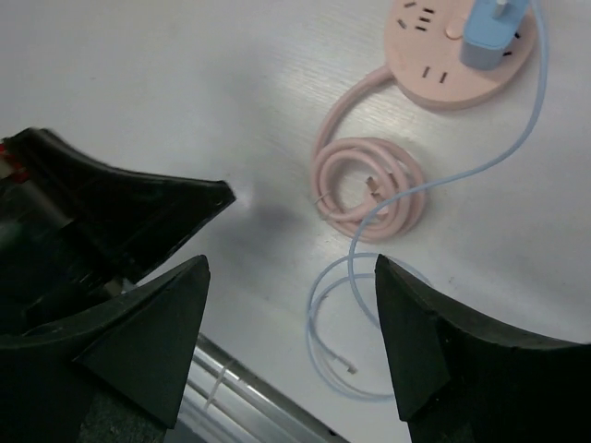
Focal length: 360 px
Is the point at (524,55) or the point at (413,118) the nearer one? The point at (524,55).
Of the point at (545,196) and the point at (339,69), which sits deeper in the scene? The point at (339,69).
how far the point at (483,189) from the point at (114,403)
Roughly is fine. 27 cm.
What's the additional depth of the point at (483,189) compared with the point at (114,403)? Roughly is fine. 20 cm.
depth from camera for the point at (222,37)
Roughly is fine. 35 cm.
